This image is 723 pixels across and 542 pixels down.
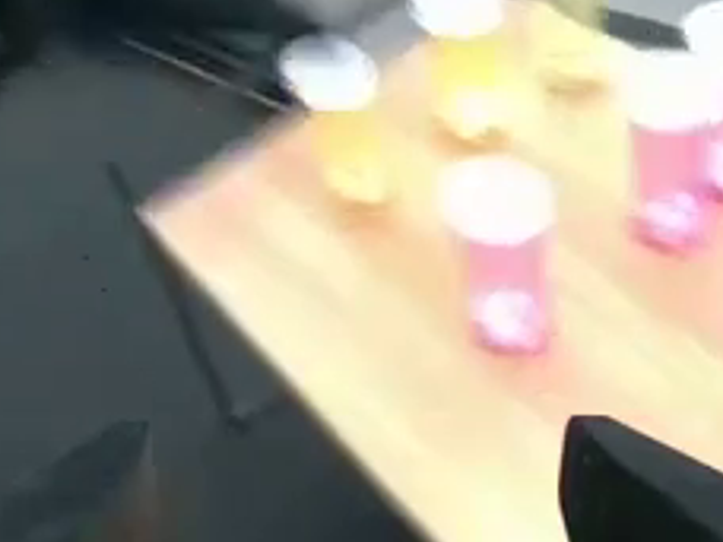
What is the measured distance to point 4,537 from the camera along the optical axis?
7.3cm

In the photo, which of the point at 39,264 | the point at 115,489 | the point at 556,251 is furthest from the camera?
the point at 39,264

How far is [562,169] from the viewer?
0.386m

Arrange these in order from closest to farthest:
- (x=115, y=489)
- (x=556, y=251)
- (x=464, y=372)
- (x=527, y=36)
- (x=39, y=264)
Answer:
(x=115, y=489), (x=464, y=372), (x=556, y=251), (x=527, y=36), (x=39, y=264)

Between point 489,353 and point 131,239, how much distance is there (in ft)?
1.126

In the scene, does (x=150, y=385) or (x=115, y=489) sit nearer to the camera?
(x=115, y=489)

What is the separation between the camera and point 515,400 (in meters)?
0.322

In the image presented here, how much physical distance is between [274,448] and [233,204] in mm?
149

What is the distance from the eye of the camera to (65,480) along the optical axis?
0.279 ft

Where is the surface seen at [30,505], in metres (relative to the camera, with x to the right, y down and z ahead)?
(-0.026, 0.019, 0.079)

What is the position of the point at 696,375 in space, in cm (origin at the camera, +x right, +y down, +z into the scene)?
(9.9, 3.1, 31.7)

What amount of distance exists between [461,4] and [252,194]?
0.109m

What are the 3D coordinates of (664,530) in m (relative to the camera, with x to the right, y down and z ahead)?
(0.024, 0.021, 0.086)

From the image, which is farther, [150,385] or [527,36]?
[150,385]

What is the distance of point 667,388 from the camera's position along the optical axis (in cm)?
31.5

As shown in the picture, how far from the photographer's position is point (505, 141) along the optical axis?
1.322ft

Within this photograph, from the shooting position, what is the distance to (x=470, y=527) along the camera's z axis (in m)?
0.296

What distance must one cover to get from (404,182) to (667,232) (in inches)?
3.95

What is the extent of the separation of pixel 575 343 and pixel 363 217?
97 mm

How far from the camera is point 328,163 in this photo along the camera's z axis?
1.278 ft

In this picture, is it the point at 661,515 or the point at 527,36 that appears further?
the point at 527,36

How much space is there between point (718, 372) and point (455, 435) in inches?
3.15

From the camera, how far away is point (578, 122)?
0.402 metres
